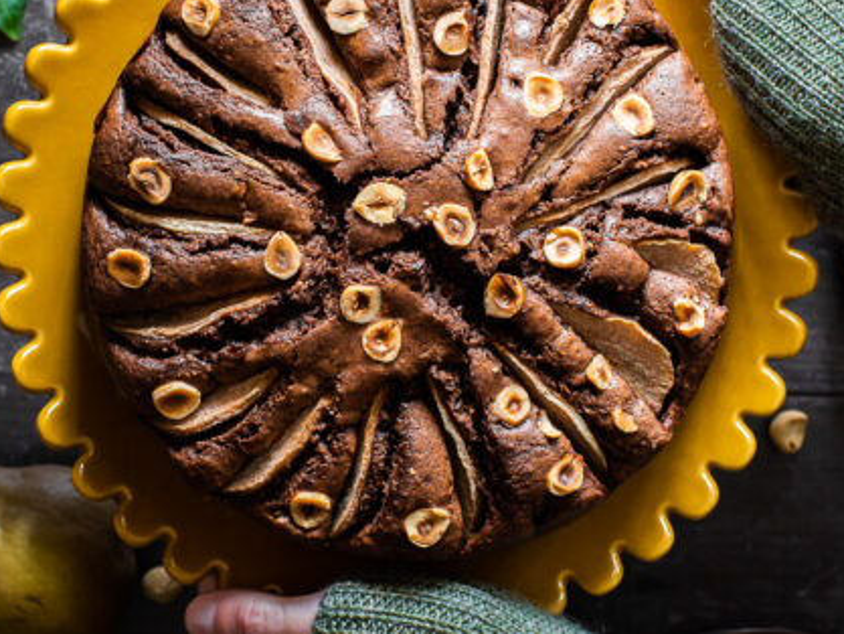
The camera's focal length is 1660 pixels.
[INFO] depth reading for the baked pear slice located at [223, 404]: 23 inches
